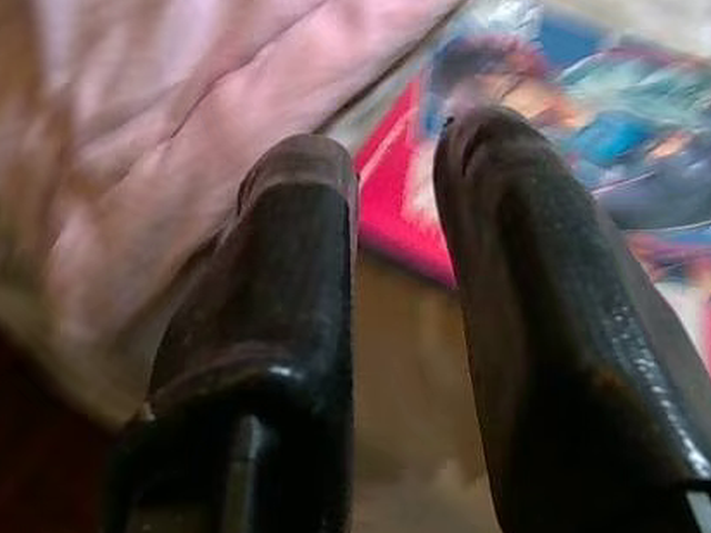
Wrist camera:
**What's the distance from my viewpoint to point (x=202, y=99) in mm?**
Around 292 mm

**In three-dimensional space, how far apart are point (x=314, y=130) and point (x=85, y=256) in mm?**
Around 107 mm

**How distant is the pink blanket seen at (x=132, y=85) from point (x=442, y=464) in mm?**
Around 203 mm

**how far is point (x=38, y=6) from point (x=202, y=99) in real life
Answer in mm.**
Around 86 mm

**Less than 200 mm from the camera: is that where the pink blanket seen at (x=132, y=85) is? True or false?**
False

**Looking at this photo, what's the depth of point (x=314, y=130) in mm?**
Around 295 mm

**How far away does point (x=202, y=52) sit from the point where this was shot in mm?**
Around 304 mm

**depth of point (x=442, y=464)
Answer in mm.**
Around 263 mm

